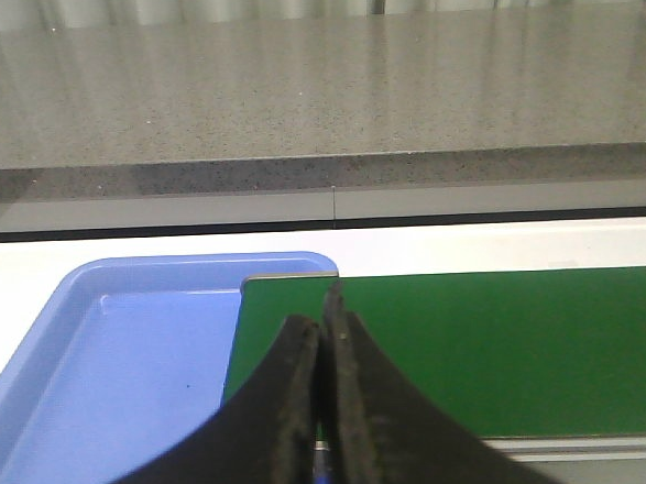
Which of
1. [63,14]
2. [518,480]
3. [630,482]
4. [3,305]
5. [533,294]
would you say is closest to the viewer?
[518,480]

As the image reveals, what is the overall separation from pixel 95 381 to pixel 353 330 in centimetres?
40.1

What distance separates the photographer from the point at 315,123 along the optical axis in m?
0.625

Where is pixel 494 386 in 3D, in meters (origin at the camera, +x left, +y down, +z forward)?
(-0.107, 0.090, 0.344)

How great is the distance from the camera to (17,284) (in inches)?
21.63

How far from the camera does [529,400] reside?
1.097ft

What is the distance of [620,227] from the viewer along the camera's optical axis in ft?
1.963

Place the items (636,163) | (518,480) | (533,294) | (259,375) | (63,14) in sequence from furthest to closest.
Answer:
(63,14)
(636,163)
(533,294)
(259,375)
(518,480)

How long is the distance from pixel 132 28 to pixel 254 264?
2.393ft

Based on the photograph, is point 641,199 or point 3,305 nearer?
point 3,305

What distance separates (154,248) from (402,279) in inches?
11.57

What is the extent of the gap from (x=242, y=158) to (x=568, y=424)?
378mm

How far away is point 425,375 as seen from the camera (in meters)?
0.352

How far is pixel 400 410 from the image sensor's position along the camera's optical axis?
2.95 inches

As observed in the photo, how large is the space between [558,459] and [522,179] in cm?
32.6

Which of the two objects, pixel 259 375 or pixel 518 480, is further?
pixel 259 375

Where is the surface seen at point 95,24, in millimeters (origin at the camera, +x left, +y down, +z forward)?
(440, -420, 1043)

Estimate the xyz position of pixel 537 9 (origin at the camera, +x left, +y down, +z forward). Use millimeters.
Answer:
(-409, -444, 1033)

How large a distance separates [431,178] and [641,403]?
0.305 meters

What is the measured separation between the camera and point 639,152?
22.04 inches

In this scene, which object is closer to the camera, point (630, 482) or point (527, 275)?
point (630, 482)

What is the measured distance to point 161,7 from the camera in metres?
1.038

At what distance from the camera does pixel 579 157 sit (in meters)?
0.564
